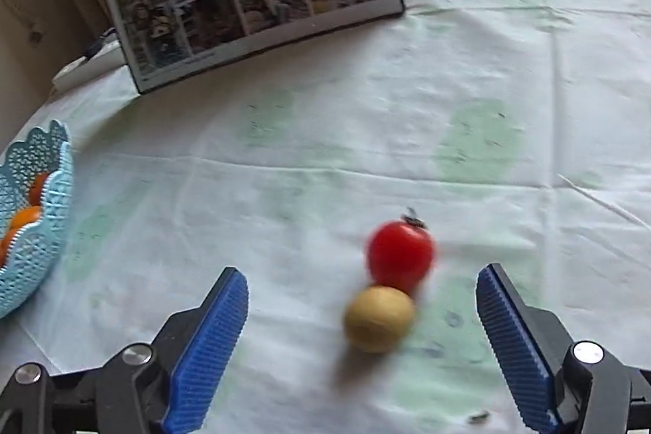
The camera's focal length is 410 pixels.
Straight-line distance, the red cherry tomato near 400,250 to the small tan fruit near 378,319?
0.029 metres
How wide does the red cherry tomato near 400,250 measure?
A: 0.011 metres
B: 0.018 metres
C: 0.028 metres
C
